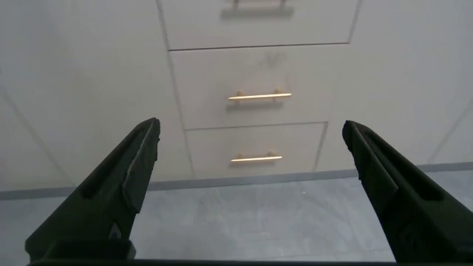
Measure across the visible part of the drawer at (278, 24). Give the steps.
True size ≈ 43.2 cm
Opposite edges: (165, 24), (351, 24)
Size in the image = 351 - 165 = 186 px
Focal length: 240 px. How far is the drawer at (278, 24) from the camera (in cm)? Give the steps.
Depth = focal length · true size / size in the image = 240 · 43.2 / 186 = 55.7 cm
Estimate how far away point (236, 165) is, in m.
0.86
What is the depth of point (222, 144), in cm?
78.1
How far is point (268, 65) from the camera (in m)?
0.62
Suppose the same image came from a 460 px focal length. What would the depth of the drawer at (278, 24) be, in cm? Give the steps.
Depth = focal length · true size / size in the image = 460 · 43.2 / 186 = 106.8 cm
